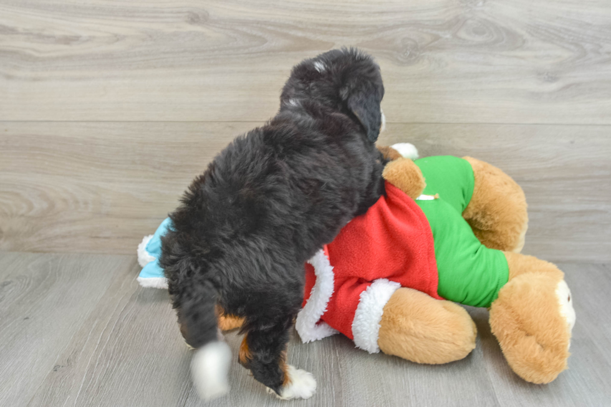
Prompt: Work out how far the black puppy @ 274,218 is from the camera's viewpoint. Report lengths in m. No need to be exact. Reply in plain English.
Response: That's 0.47 m.

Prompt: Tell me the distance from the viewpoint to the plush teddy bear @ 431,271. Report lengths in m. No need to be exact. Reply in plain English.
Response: Roughly 0.57 m from the viewpoint.

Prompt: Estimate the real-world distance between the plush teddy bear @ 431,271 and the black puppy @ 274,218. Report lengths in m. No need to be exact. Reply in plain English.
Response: Roughly 0.20 m.

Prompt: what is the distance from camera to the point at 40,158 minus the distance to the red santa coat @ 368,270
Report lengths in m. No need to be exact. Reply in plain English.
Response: My estimate is 0.17 m.

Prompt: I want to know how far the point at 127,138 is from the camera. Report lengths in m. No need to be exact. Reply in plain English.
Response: Approximately 0.73 m.

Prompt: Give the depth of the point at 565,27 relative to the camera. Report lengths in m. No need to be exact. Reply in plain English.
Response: About 0.64 m from the camera.

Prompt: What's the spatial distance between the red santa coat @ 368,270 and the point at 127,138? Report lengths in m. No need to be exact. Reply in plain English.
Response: Best guess: 0.39 m.

